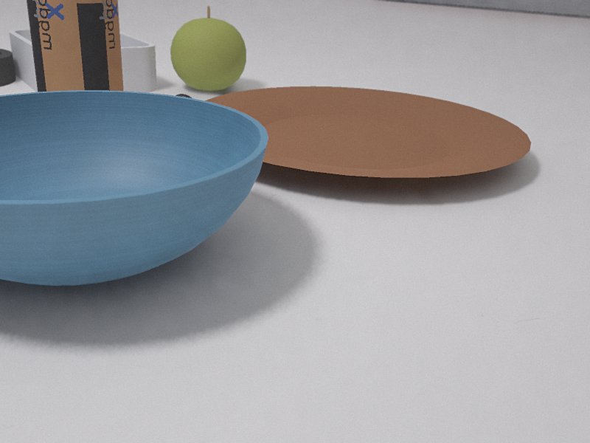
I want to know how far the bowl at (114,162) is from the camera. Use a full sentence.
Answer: The distance from the camera to the bowl at (114,162) comes out to 31.1 cm.
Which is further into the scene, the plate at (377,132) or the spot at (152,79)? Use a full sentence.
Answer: In this photo, of the plate at (377,132) and the spot at (152,79), the more distant one is the spot at (152,79).
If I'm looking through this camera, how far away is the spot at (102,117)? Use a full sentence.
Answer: The camera is separated from the spot at (102,117) by 31.4 cm.
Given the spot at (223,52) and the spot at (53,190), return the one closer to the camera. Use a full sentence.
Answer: From the camera's viewpoint, the closer of the spot at (223,52) and the spot at (53,190) is the spot at (53,190).
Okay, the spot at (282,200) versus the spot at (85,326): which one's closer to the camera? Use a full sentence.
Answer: Of the spot at (282,200) and the spot at (85,326), the camera is closer to the spot at (85,326).
